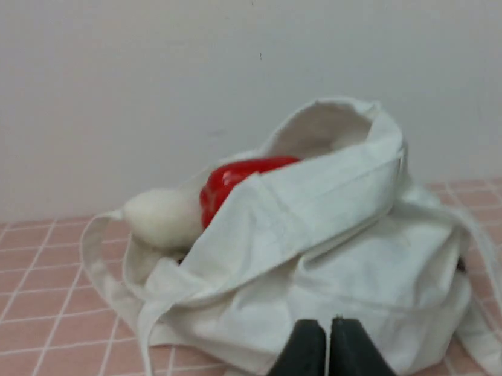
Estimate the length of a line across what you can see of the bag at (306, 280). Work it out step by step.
Physical span ≈ 19.9 cm
Edge pixels: (139, 342), (473, 219)
Apparent span = √((473 − 139)² + (342 − 219)²) = 356 px
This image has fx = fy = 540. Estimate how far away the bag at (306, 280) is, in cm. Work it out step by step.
Depth = focal length × physical span ÷ apparent span = 540 × 19.9 ÷ 356 = 30.2 cm
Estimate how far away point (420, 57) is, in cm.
54.9
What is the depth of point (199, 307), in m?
0.303
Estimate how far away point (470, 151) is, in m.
0.619
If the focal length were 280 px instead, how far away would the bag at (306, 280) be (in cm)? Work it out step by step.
Depth = focal length × physical span ÷ apparent span = 280 × 19.9 ÷ 356 = 15.7 cm
